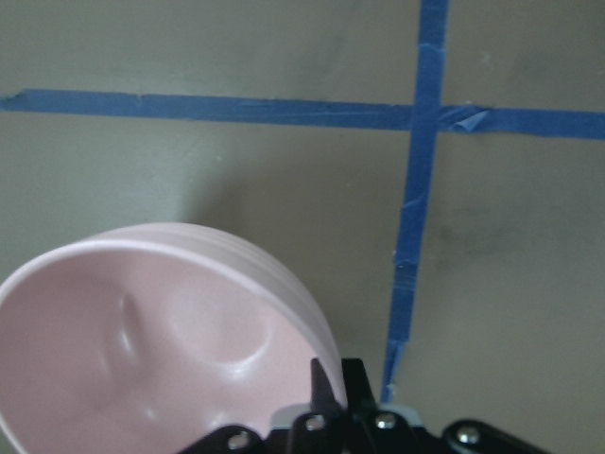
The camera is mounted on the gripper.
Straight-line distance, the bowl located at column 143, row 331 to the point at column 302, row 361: 7 cm.
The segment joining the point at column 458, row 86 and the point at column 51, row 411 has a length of 19 cm.
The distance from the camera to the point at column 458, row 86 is 17 cm.
